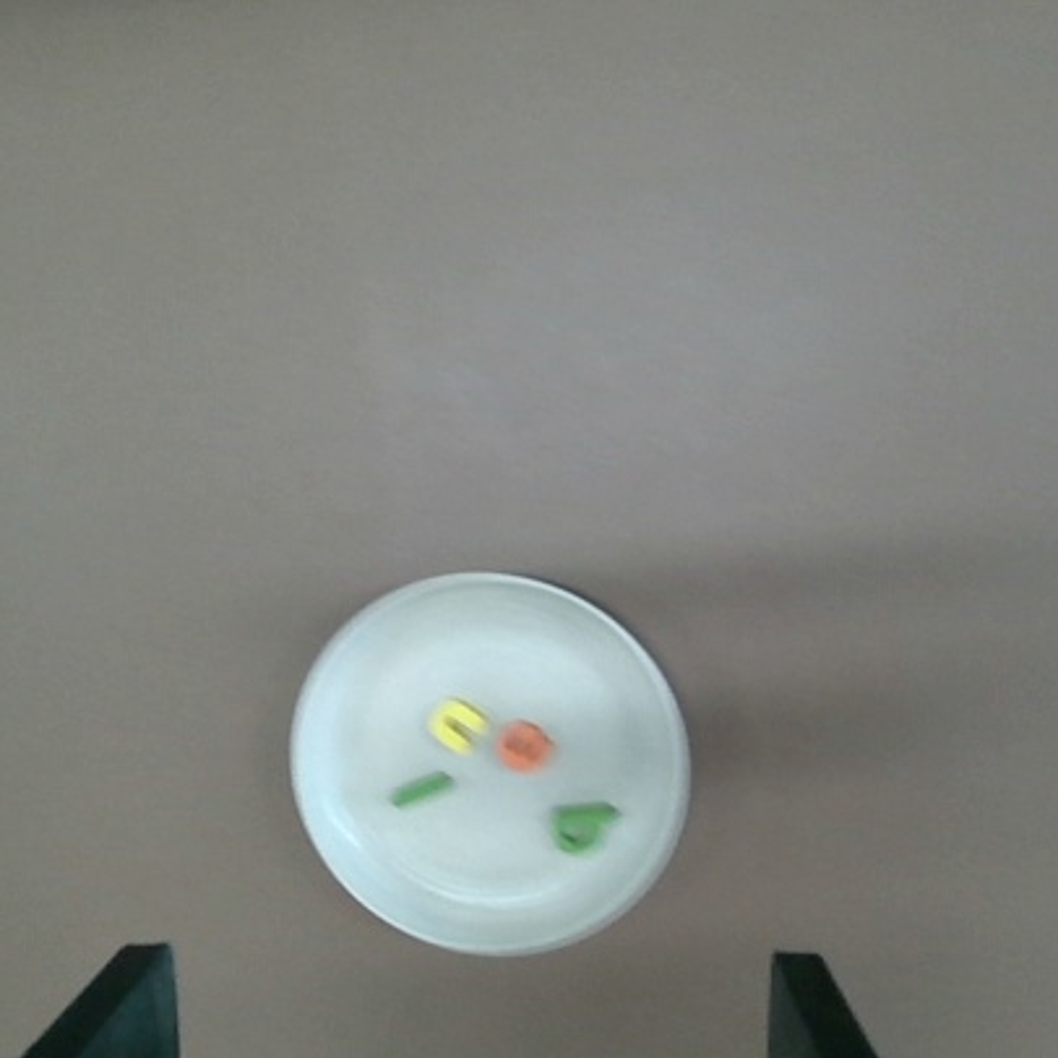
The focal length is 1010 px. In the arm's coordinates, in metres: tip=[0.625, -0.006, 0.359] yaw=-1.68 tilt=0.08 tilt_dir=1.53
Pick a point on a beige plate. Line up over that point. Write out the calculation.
Beige plate: pixel (360, 861)
Going straight down, the gripper lands at: (578, 636)
Offset right in the picture ~ -0.115 m
Offset up in the picture ~ -0.119 m
Picture right, in the arm's axes = (cos(yaw), sin(yaw)) = (cos(-1.68), sin(-1.68)) = (-0.109, -0.994)
Picture up, in the arm's axes = (-sin(yaw), cos(yaw)) = (0.994, -0.109)
Move = offset right * picture right + offset up * picture up = -0.115 * (-0.109, -0.994) + (-0.119) * (0.994, -0.109) = (-0.106, 0.127) m
New position = tip + move = (0.625, -0.006) + (-0.106, 0.127) = (0.519, 0.121) m
Length of the move = sqrt((-0.106)**2 + 0.127**2) = 0.165 m
Lined up before moving (within 0.02 m)? 0.165 >= 0.02, so no
